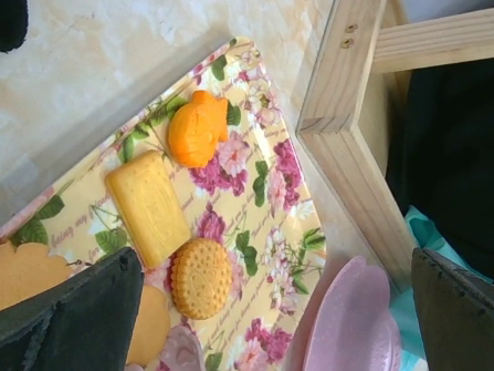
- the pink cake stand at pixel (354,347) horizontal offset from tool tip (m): 0.085 to the right
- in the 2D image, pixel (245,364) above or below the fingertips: below
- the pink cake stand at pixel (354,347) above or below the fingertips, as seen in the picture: below
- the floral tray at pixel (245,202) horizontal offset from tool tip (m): 0.021 to the left
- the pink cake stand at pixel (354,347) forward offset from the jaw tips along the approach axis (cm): 12.8
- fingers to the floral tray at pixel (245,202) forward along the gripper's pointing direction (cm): 13.8
